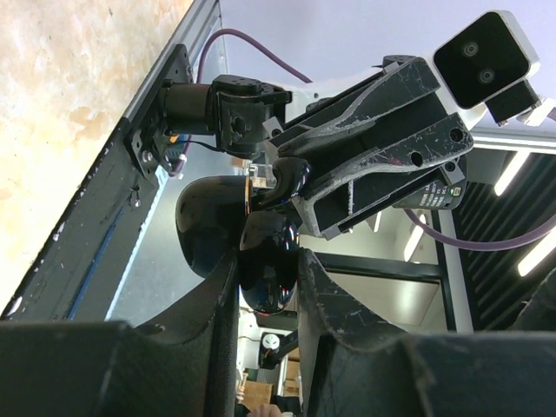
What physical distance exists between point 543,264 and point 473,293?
1.109 metres

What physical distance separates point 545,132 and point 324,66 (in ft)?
1.608

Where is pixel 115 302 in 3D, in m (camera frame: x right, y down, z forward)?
(-0.172, 0.099, 0.390)

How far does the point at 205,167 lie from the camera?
2.228ft

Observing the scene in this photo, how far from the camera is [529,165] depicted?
359.6cm

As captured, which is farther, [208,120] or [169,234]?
[169,234]

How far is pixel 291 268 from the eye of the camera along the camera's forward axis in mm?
135

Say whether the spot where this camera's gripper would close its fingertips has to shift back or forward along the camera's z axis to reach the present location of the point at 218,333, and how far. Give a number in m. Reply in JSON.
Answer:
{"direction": "back", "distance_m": 0.073}

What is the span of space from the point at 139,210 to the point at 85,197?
4.04 inches

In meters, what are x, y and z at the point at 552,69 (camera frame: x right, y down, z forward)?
(0.499, -0.252, 0.686)

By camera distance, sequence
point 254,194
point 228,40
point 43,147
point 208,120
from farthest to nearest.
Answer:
point 228,40
point 208,120
point 43,147
point 254,194

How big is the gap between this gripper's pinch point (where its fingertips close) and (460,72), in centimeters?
17.0

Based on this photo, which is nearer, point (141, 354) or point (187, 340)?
point (141, 354)

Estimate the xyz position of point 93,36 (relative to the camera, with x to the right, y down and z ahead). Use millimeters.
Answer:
(-159, -148, 317)

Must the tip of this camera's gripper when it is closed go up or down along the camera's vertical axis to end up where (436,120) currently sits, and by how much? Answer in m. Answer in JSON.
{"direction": "up", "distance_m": 0.069}

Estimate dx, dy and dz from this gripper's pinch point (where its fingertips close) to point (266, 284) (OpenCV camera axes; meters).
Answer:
(-0.001, 0.007, -0.017)

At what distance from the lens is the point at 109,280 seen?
1.234 ft

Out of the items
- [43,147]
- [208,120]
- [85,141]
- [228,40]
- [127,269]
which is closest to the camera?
[43,147]

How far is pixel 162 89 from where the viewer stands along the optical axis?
438 millimetres

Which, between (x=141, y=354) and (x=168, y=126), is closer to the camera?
(x=141, y=354)

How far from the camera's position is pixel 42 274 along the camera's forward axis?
0.921 feet

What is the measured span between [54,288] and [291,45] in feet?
1.990

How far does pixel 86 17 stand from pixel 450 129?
0.296 meters

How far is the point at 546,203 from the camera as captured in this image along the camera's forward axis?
3.274 metres

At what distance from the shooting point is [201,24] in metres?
0.593

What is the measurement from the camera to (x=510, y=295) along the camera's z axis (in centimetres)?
365.2

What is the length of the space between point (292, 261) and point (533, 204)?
13.260 feet
